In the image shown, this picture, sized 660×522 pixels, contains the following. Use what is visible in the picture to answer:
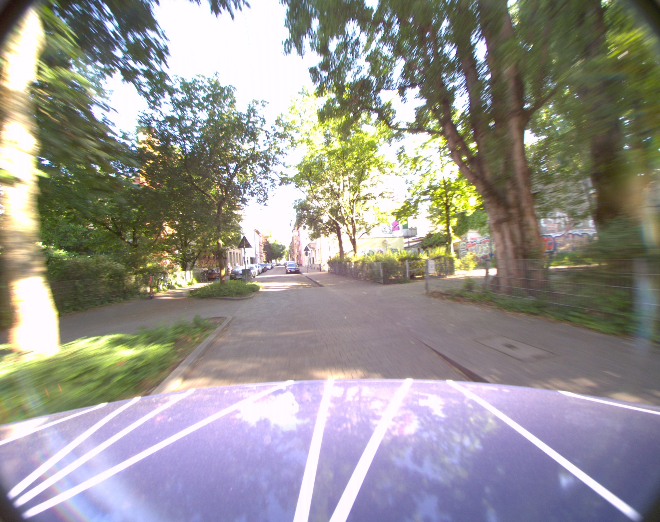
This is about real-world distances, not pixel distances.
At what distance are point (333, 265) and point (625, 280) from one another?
19.6 m

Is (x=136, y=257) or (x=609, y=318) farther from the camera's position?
(x=136, y=257)

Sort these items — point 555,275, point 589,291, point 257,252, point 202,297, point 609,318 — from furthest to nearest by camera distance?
1. point 257,252
2. point 202,297
3. point 555,275
4. point 589,291
5. point 609,318

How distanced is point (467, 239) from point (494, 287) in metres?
15.9

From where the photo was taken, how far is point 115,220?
14.4 metres

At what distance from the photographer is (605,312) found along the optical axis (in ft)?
11.5

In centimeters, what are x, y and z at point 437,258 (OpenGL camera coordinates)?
(599, 30, -1307)

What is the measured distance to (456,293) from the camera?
265 inches

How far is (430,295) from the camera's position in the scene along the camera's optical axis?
25.8ft

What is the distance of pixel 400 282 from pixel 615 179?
7.54 m

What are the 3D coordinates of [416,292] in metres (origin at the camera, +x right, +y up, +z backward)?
(3.40, -1.17, -9.22)

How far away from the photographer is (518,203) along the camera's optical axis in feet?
19.3

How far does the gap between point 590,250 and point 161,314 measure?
11.3m

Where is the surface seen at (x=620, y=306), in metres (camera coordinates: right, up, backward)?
(4.43, -0.65, -3.55)

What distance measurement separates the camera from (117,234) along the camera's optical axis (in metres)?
15.3

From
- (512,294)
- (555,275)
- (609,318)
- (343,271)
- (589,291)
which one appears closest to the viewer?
(609,318)

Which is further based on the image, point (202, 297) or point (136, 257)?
point (136, 257)

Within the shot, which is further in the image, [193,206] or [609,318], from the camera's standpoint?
[193,206]

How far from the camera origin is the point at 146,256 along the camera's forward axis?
47.5 feet

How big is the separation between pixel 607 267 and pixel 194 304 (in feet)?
39.5

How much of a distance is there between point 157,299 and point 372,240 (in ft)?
77.9

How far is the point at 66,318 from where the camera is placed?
793cm

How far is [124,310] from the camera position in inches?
368
